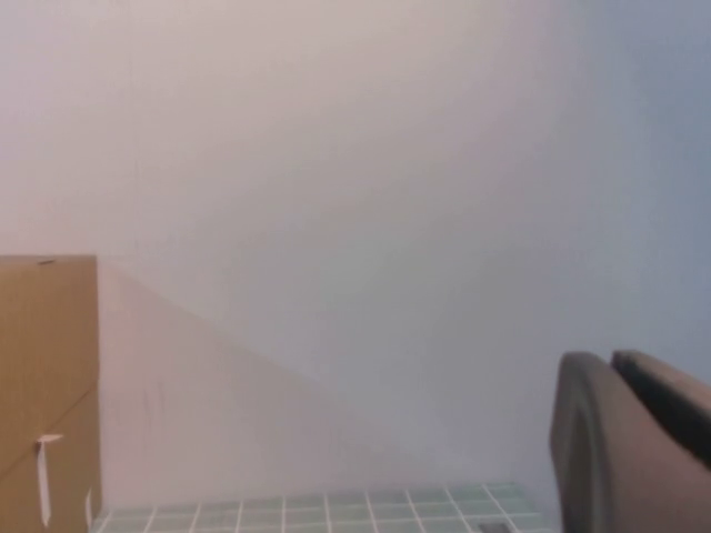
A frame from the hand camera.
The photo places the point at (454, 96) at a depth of 75 cm.
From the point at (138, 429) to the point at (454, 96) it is 51 cm.
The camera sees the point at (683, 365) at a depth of 80 cm.
